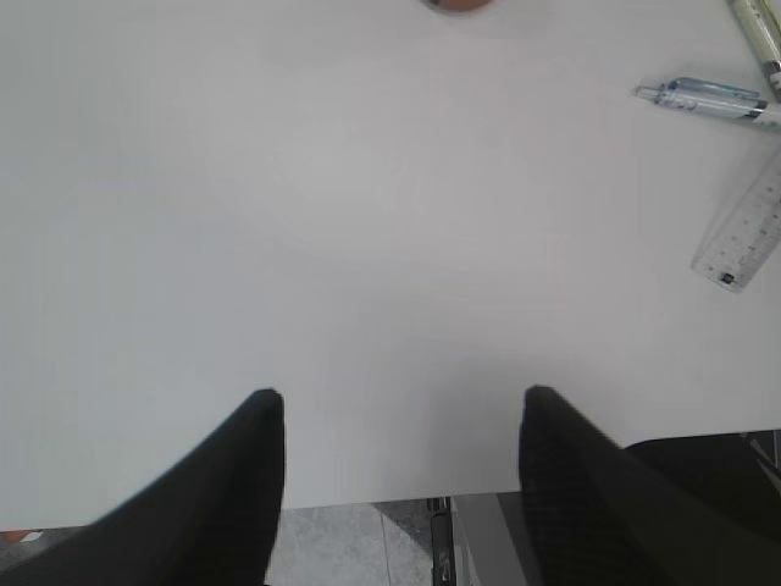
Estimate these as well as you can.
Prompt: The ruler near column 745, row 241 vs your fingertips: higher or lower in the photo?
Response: higher

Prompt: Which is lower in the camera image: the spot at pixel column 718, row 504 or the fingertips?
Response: the spot at pixel column 718, row 504

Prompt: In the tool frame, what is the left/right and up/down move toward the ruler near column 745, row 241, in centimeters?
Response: right: 19.1 centimeters, then down: 3.0 centimeters

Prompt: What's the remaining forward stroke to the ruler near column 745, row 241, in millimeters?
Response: 218 millimeters

